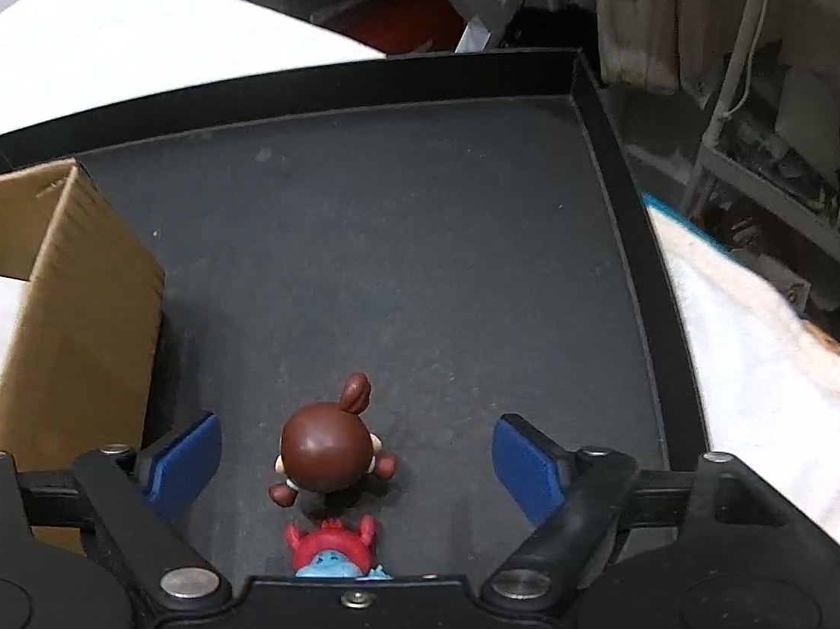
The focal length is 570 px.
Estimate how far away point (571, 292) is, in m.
0.247
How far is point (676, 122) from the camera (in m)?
0.740
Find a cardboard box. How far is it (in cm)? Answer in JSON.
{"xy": [69, 392], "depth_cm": 17.6}
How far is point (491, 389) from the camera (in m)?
0.227
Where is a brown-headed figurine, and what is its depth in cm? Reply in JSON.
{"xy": [326, 453], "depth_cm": 18.4}
